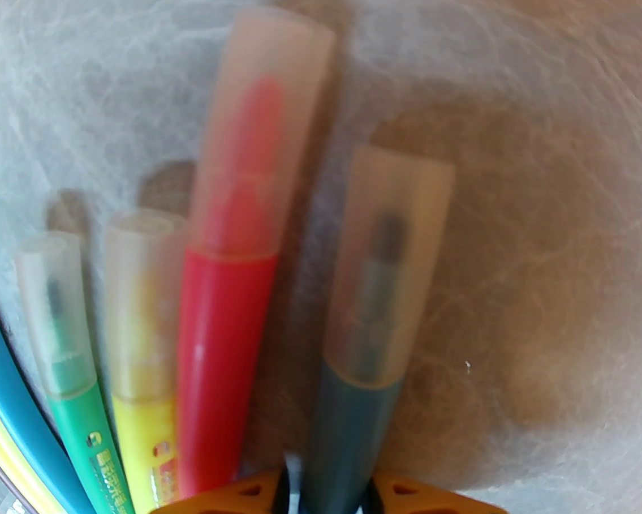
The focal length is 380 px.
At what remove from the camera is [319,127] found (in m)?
0.058

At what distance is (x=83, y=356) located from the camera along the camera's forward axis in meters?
0.071

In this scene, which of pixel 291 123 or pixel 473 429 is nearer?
pixel 291 123

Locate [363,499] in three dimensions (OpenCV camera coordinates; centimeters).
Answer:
(1.1, 6.0, 8.0)

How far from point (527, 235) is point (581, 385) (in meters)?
0.044

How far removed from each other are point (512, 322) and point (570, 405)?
0.112 ft

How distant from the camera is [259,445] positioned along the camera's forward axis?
8.2 cm

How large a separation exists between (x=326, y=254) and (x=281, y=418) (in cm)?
3.9

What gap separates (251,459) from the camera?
84mm

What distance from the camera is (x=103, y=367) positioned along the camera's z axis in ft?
0.256

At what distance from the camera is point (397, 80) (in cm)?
5.5

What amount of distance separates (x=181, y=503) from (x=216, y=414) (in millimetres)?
26

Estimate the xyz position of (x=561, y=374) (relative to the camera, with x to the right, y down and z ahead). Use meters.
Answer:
(0.055, 0.026, 0.070)

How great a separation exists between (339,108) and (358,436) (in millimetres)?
58

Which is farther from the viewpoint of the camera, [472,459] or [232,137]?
[472,459]

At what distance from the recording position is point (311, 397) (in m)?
0.076

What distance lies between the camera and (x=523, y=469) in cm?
8.1

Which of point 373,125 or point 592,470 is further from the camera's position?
point 592,470

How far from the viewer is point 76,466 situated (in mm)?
77

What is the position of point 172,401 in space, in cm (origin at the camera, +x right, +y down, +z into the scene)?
(-3.1, 2.9, 7.0)

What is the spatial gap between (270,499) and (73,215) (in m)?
0.074
